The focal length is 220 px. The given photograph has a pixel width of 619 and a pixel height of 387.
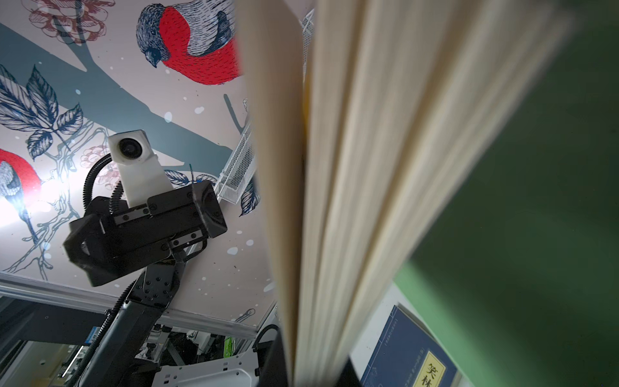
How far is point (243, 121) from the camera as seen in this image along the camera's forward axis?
598 mm

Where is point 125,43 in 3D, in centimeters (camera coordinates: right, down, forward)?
(-40.5, -30.5, 48.1)

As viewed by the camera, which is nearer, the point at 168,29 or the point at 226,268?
the point at 168,29

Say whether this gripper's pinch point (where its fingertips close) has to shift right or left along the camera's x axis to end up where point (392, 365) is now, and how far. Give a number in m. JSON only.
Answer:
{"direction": "right", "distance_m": 0.148}

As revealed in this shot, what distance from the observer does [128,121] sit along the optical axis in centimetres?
53.3

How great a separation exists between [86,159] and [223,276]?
1.585ft

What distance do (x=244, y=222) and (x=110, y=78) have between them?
463 mm

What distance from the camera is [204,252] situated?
27.64 inches

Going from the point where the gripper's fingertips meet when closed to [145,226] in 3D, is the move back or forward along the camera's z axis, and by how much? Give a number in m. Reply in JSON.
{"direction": "forward", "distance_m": 0.158}

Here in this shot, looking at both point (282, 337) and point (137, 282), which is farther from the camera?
point (137, 282)

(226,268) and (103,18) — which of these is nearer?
(103,18)

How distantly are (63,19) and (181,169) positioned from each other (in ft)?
1.147

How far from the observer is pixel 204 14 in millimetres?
496

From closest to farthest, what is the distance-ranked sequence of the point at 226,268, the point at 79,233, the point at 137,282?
the point at 79,233 → the point at 137,282 → the point at 226,268

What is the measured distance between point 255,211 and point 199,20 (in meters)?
0.478

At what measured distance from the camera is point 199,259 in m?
0.704

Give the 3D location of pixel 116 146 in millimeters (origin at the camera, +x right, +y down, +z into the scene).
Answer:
(-207, -44, 234)

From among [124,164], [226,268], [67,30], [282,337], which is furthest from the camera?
[226,268]

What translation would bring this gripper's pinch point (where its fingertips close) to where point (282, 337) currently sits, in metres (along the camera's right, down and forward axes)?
(-0.006, -0.010, -0.030)

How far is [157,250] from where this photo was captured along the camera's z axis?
24.7 centimetres

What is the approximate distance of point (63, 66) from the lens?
469mm

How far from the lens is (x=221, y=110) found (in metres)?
0.574

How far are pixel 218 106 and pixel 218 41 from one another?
0.140 meters

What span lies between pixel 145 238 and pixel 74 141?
483 mm

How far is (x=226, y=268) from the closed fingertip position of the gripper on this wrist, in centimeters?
72.9

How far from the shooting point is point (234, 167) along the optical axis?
586 mm

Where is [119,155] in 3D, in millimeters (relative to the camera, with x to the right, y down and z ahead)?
(-206, -36, 238)
